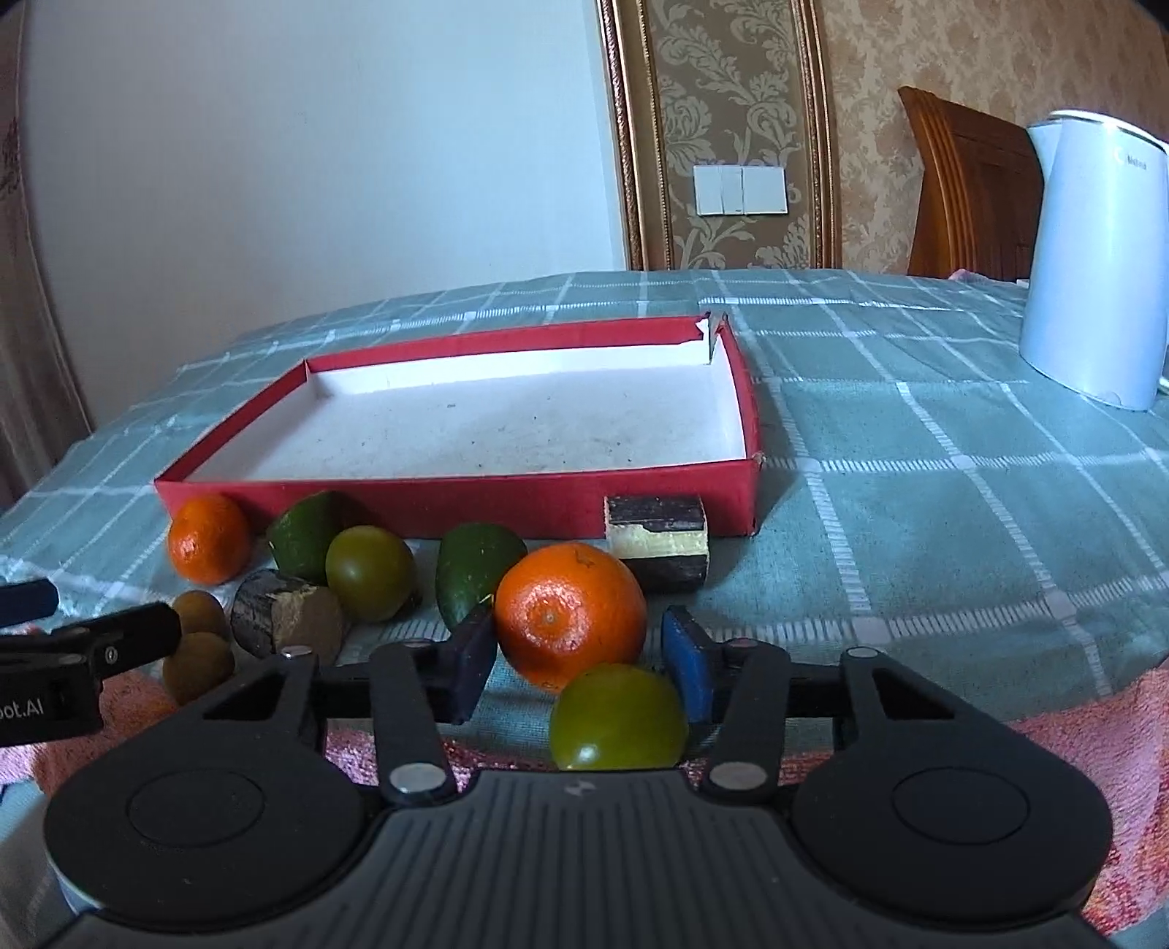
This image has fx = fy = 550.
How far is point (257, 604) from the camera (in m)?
0.15
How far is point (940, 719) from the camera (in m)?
0.06
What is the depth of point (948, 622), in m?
0.16
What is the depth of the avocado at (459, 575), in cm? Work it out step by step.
True size ≈ 3.5 cm
Opposite edges: (437, 602), (501, 526)
Size in pixels = √((501 − 437)² + (602 − 526)²) = 99 px
Distance = focal length × true size / size in pixels = 550 × 3.5 / 99 = 19.4 cm
